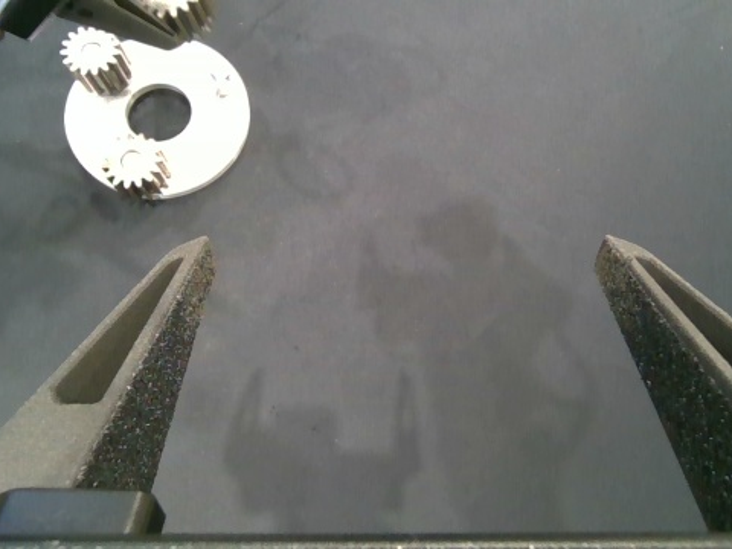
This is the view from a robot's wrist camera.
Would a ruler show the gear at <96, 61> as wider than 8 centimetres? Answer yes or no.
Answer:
no
